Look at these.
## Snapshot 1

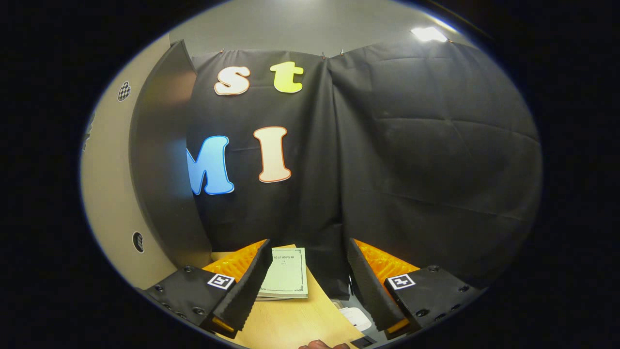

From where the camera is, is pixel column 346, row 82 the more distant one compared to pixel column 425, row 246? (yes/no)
Yes

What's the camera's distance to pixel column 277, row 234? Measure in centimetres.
86 cm

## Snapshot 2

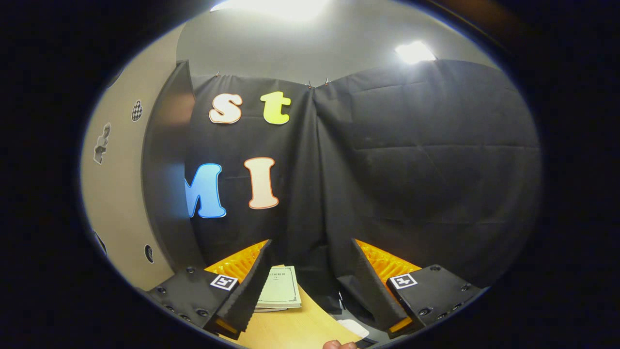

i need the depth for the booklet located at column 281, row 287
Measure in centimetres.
47 cm

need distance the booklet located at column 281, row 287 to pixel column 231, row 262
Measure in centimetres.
56 cm

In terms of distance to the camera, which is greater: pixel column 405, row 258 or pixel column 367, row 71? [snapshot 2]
Pixel column 367, row 71

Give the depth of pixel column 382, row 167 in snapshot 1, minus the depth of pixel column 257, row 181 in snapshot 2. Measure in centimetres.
-16 cm

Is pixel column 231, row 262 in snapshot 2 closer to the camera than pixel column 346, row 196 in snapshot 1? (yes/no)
Yes

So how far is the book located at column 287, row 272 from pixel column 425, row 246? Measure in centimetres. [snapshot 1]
63 cm

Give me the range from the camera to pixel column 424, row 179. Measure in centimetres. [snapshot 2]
56 cm

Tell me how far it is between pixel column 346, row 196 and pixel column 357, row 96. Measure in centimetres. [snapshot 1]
61 cm

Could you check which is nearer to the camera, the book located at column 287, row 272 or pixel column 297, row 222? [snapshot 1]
The book located at column 287, row 272

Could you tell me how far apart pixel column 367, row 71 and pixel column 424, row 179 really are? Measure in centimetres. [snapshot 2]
83 cm

